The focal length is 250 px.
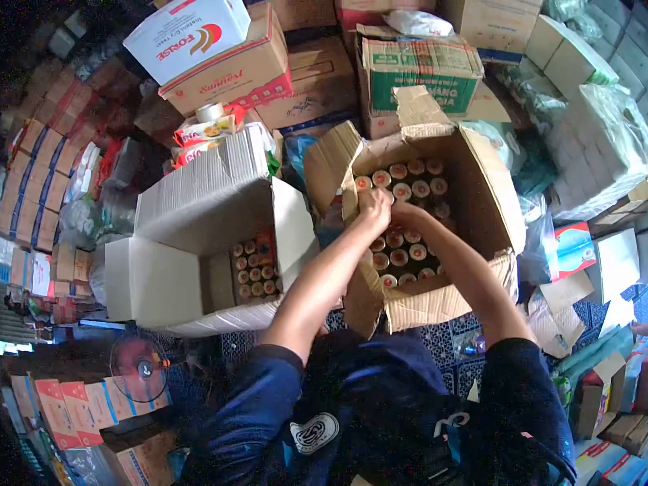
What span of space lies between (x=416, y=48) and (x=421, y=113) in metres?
0.337

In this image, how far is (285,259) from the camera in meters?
0.471

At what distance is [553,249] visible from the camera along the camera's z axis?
91.2 centimetres

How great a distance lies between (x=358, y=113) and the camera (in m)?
0.923

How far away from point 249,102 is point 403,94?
21.65 inches

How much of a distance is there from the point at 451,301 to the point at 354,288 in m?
0.196

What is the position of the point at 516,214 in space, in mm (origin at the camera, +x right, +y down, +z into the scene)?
(445, -70, 448)

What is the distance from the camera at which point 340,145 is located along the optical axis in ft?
1.686

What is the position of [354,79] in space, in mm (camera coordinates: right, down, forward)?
(107, -655, 838)

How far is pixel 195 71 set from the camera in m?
0.571

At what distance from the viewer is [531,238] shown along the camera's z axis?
1015 mm

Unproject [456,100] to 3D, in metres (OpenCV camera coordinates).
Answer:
(0.441, -0.493, 0.660)

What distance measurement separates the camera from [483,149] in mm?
462

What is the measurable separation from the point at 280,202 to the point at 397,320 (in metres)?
0.336

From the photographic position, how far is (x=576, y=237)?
0.792 m

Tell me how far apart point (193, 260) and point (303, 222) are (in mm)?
588

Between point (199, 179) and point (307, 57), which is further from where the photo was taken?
point (307, 57)

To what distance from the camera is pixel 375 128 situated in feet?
2.902

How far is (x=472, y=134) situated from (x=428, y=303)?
1.339ft
